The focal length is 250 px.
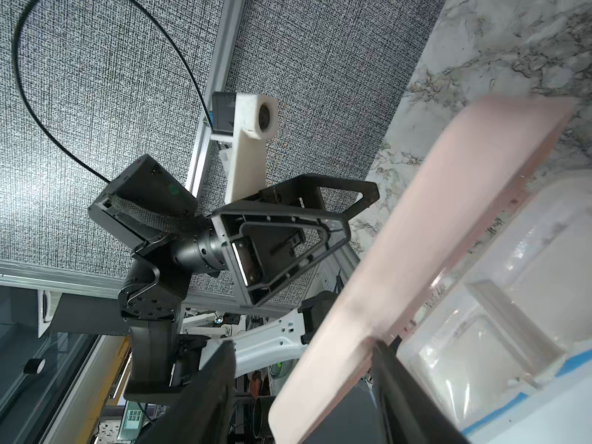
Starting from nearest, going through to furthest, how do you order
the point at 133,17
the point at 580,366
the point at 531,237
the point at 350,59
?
1. the point at 580,366
2. the point at 531,237
3. the point at 133,17
4. the point at 350,59

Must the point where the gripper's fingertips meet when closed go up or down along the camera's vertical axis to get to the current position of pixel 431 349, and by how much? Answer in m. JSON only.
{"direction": "down", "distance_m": 0.066}

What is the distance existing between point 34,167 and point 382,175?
2.399 ft

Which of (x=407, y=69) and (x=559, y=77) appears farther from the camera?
(x=407, y=69)

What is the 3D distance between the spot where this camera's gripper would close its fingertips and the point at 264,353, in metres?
0.36

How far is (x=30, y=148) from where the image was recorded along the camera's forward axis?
0.50 m

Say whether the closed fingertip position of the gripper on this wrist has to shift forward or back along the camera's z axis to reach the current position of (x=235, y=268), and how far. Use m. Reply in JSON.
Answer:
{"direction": "forward", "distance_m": 0.064}

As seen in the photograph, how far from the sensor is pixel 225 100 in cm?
19.1

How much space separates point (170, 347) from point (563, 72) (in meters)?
0.58

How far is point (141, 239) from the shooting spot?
0.22 meters

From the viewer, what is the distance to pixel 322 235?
0.495 feet

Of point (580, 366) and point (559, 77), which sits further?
point (559, 77)

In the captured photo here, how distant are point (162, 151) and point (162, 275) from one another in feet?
1.30

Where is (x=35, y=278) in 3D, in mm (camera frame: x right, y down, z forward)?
(-598, 121, 592)

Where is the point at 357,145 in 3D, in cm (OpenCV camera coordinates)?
(16.0, -18.8, 64.0)

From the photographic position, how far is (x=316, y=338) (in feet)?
0.35

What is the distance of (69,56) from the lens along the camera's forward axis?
0.46 metres

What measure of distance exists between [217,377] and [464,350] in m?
0.23

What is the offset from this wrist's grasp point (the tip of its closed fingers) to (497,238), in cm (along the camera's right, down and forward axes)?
(15.2, -3.6, 9.1)

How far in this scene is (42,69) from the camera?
1.501ft

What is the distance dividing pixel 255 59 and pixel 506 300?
1.855 feet

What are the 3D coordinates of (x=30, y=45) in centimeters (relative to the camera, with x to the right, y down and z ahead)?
(-46.5, -29.0, 44.1)

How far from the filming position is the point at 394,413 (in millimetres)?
75

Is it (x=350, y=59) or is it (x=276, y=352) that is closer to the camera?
(x=276, y=352)

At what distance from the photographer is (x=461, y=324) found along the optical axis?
219 mm

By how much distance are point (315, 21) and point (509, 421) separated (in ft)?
2.10

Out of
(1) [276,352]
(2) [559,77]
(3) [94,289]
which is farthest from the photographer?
(3) [94,289]
